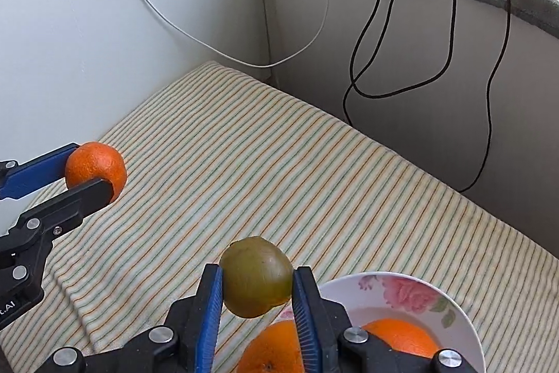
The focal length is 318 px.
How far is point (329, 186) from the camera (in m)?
0.29
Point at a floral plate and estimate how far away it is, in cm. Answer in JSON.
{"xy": [457, 323], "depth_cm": 18.7}
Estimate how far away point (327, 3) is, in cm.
36.6
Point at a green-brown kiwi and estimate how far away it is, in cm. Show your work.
Pixel: (257, 284)
Edges: (252, 236), (261, 315)
Apparent span = sqrt((261 - 252)^2 + (315 - 236)^2) = 80 px
Actual span: about 3.2 cm
Depth = focal length * actual span / apparent span = 318 * 3.2 / 80 = 12.7 cm
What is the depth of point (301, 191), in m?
0.30
